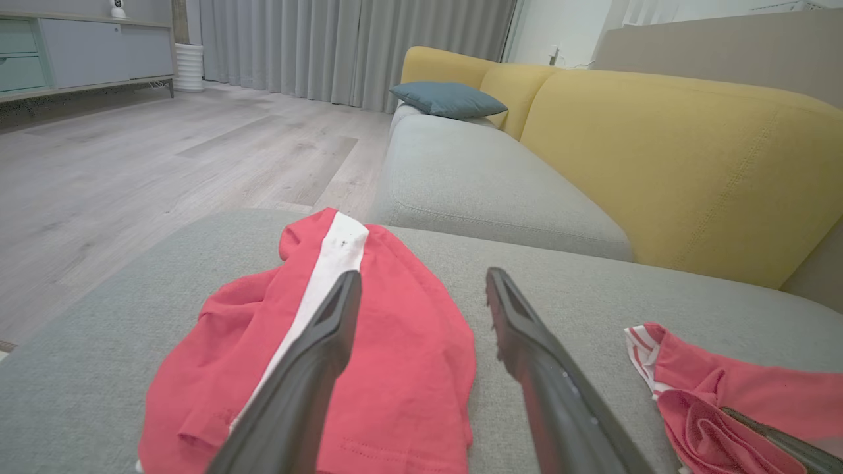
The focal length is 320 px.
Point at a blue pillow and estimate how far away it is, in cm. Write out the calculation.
Pixel: (446, 99)
Edge pixels: (401, 98), (500, 102)
Size in the image = √((500 - 401)² + (102 - 98)²) = 99 px
Physical size ≈ 53.2 cm
Distance from the camera = focal length · physical size / size in the image = 320 · 53.2 / 99 = 172.0 cm
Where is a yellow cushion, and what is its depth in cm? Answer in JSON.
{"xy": [703, 158], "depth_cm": 59.8}
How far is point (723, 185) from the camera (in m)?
0.566
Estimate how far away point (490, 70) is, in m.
2.447
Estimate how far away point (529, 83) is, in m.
1.572
